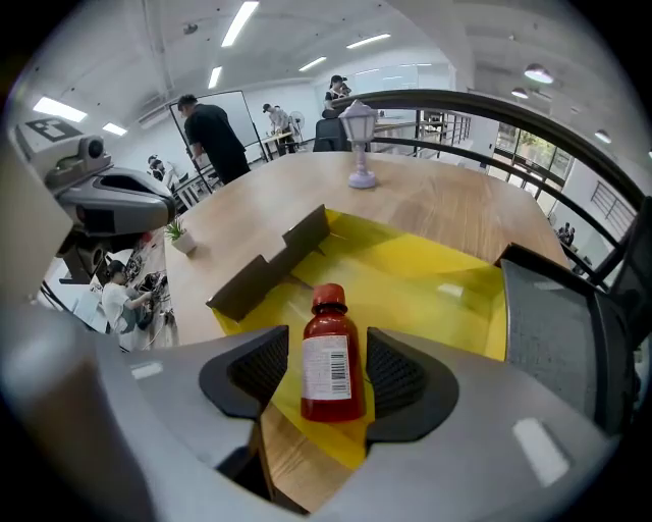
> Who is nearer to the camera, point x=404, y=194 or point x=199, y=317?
Comparing how far point x=404, y=194 and point x=199, y=317 are from the camera, the nearer is point x=199, y=317.
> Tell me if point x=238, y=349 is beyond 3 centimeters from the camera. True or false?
True
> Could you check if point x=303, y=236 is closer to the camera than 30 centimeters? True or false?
True
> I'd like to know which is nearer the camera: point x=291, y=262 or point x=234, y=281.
Of point x=291, y=262 and point x=234, y=281, the lower depth value goes to point x=234, y=281.
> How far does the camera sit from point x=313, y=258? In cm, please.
The camera's distance to point x=313, y=258 comes out to 22.2 centimeters.
